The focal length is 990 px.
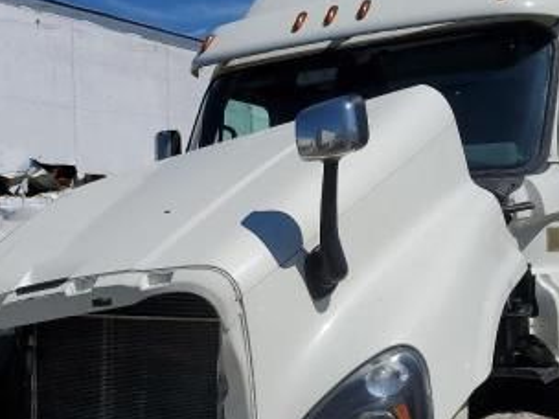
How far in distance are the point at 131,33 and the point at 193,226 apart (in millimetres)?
6144

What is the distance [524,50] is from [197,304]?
1951 millimetres

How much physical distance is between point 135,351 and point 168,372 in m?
0.15

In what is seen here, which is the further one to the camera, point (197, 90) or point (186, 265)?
point (197, 90)

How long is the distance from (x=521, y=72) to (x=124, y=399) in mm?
2141

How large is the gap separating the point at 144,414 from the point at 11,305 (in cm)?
54

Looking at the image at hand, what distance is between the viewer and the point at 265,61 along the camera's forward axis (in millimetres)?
4884

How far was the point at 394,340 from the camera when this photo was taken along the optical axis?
290cm

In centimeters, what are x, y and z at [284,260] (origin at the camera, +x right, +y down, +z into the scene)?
(1, 15, 289)

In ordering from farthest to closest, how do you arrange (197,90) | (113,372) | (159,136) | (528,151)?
(197,90), (159,136), (528,151), (113,372)

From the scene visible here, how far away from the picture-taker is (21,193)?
7944mm

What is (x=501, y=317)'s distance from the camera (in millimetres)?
3498

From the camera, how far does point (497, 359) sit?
12.4ft

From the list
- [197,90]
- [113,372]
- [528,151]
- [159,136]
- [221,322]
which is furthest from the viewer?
[197,90]

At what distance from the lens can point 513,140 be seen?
4.05 meters

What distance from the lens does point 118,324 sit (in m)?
3.23

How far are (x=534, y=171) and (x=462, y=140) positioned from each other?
34 centimetres

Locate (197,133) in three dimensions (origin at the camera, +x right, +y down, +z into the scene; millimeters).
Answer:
(-418, -387, 5081)

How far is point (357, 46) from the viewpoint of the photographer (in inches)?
180

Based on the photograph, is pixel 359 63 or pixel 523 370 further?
pixel 359 63

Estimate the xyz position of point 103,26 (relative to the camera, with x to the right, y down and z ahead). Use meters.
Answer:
(-1.52, -1.58, 8.69)

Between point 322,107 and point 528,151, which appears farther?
point 528,151

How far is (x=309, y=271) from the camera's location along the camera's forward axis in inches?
115
